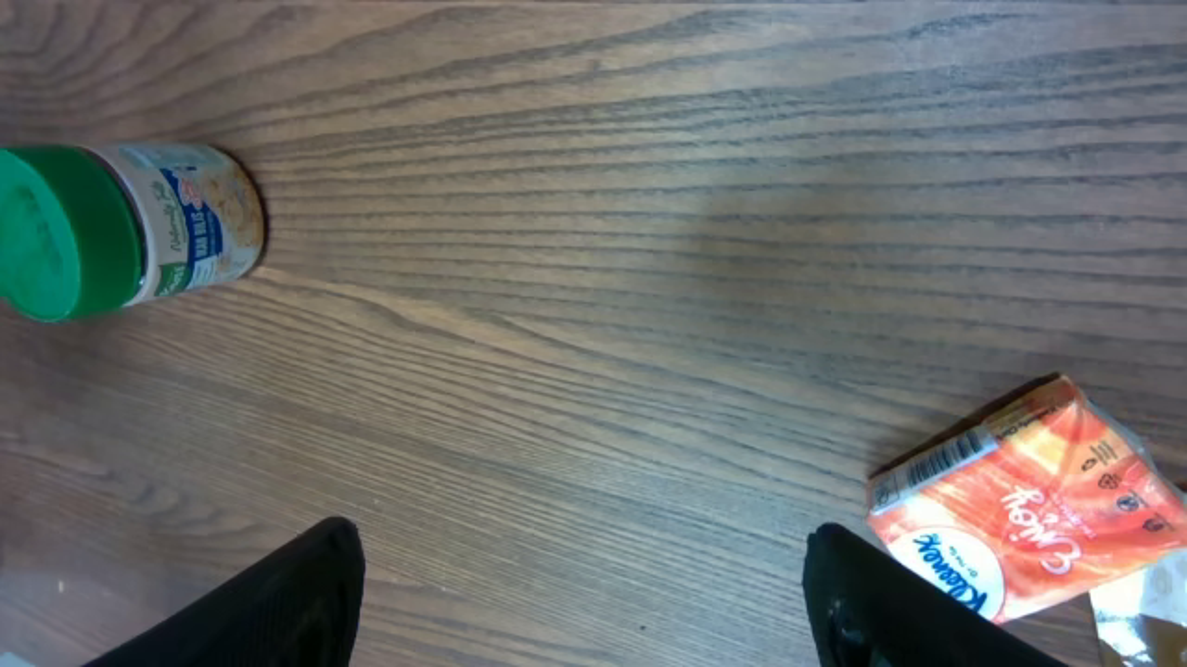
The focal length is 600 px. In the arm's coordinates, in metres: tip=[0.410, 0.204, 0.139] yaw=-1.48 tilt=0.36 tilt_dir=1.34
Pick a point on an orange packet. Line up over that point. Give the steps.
Orange packet: pixel (1028, 510)
Spot straight below the gripper: (719, 312)
Error right in the picture: about 0.101 m
Error up in the picture: about -0.045 m
Picture right, in the arm's axes = (cos(yaw), sin(yaw)) = (cos(-1.48), sin(-1.48)) = (0.091, -0.996)
Picture up, in the arm's axes = (-sin(yaw), cos(yaw)) = (0.996, 0.091)
Move = error right * picture right + error up * picture up = 0.101 * (0.091, -0.996) + (-0.045) * (0.996, 0.091) = (-0.036, -0.105) m
Target = tip + move = (0.410, 0.204) + (-0.036, -0.105) = (0.374, 0.099) m
Length of the move = sqrt((-0.036)^2 + (-0.105)^2) = 0.111 m
Lined up before moving (within 0.02 m)? 0.111 >= 0.02, so no
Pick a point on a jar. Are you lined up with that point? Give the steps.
Jar: pixel (130, 215)
Spot straight below the gripper: (719, 312)
Error right in the picture: about -0.212 m
Error up in the picture: about 0.032 m
Picture right, in the arm's axes = (cos(yaw), sin(yaw)) = (cos(-1.48), sin(-1.48)) = (0.091, -0.996)
Picture up, in the arm's axes = (-sin(yaw), cos(yaw)) = (0.996, 0.091)
Move = error right * picture right + error up * picture up = -0.212 * (0.091, -0.996) + 0.032 * (0.996, 0.091) = (0.013, 0.214) m
Target = tip + move = (0.410, 0.204) + (0.013, 0.214) = (0.423, 0.418) m
Length of the move = sqrt(0.013^2 + 0.214^2) = 0.214 m
Lined up (within 0.02 m)? 0.214 >= 0.02, so no
